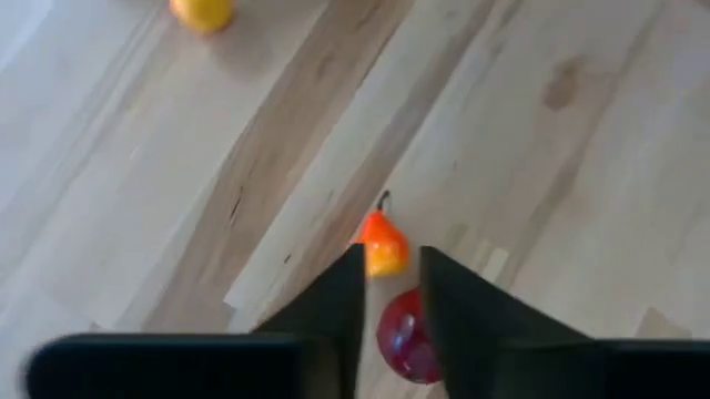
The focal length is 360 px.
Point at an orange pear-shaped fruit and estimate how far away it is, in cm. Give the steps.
Position in the image: (383, 246)
Endpoints: (375, 210), (391, 275)
Apparent span = √((391 − 375)² + (275 − 210)²) = 67 px
Real span ≈ 3.8 cm
Distance = focal length × real span / apparent span = 360 × 3.8 / 67 = 20.4 cm
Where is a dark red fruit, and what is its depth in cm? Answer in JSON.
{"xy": [402, 333], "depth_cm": 17.4}
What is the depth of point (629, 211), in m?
0.227
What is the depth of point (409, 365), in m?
0.172
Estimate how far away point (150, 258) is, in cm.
20.5
